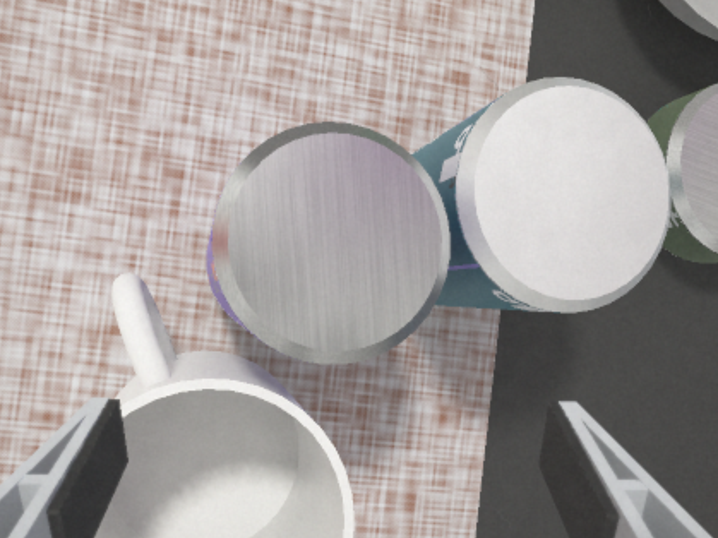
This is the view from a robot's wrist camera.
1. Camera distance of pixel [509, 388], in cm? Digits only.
31.9
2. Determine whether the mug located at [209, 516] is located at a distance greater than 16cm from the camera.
Yes.
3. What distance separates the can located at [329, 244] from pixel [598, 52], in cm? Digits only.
22.9
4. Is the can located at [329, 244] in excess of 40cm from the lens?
No.
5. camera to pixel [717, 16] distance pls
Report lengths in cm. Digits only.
34.6
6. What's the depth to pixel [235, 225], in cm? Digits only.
17.0
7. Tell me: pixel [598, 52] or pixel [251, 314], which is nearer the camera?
pixel [251, 314]
